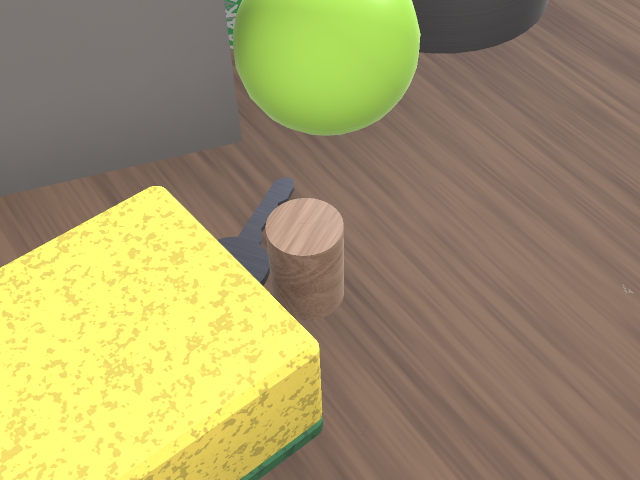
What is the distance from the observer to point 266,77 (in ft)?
0.899

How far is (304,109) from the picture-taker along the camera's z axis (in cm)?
27.6

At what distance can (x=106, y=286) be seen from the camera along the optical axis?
8.34 inches

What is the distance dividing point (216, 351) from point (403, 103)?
15.3 centimetres

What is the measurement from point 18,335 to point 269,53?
0.392 ft

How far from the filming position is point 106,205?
287mm

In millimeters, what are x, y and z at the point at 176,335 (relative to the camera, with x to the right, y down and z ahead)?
(-34, 23, 201)

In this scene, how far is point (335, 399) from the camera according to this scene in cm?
23.5

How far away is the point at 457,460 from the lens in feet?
0.728

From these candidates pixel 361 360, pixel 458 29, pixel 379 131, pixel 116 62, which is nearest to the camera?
pixel 361 360

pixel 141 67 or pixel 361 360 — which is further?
pixel 141 67

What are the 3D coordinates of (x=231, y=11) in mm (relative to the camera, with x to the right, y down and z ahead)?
(-34, -88, 329)

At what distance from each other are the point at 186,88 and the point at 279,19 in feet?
0.131

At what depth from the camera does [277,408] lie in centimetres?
20.2

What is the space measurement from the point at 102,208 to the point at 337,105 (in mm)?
86

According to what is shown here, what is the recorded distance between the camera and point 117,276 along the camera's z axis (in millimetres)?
214

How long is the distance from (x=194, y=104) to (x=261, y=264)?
0.063 metres

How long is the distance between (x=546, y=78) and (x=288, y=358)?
18.3 cm

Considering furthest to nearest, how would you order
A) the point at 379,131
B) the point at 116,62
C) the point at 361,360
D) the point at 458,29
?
the point at 458,29 → the point at 379,131 → the point at 116,62 → the point at 361,360

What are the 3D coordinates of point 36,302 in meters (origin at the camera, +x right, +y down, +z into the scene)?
(-0.070, 0.015, 0.209)

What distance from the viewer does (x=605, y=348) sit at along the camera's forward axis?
0.799 ft

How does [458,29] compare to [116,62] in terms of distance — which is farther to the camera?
[458,29]

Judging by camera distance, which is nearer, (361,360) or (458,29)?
(361,360)
